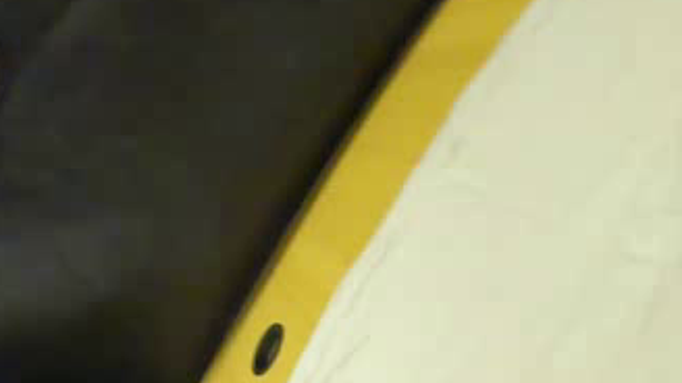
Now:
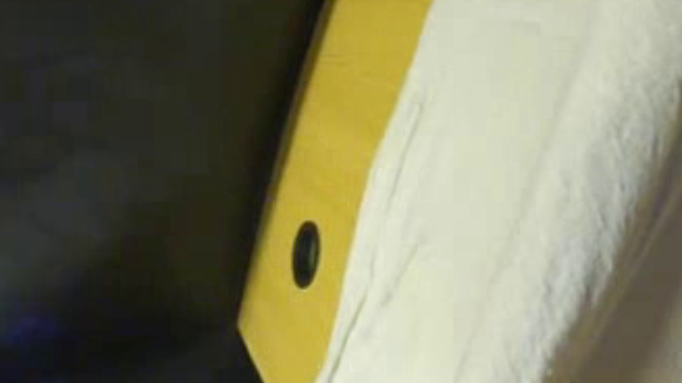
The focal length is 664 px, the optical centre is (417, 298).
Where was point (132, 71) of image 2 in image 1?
[174, 157]
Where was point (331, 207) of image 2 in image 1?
[298, 314]
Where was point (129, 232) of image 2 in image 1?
[127, 288]
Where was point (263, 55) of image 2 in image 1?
[280, 173]
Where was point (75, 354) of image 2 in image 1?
[45, 378]
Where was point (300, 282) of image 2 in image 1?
[256, 370]
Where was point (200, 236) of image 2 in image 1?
[183, 310]
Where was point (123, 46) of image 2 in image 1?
[175, 135]
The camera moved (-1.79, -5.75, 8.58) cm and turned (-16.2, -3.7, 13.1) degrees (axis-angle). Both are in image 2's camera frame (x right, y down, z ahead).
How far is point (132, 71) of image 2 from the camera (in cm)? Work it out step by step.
In image 1: (174, 157)
Lens distortion: too large to triangulate
Depth: about 44.7 cm
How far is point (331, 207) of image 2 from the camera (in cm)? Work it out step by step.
In image 1: (298, 314)
Lens distortion: too large to triangulate
Depth: about 49.3 cm
